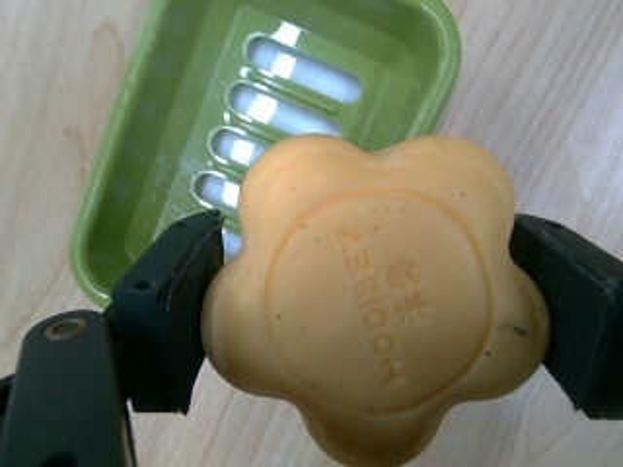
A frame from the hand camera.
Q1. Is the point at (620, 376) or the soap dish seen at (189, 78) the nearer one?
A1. It looks like the point at (620, 376) is nearer.

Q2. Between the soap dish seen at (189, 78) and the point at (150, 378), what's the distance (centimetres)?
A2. Estimated: 11.0 cm.

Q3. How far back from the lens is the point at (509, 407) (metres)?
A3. Roughly 0.173 m.

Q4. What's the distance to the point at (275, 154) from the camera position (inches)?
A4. I'd say 2.7 in.

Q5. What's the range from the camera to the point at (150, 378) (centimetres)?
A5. I'd say 6.8 cm.

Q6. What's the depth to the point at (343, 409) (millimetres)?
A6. I'd estimate 65 mm.

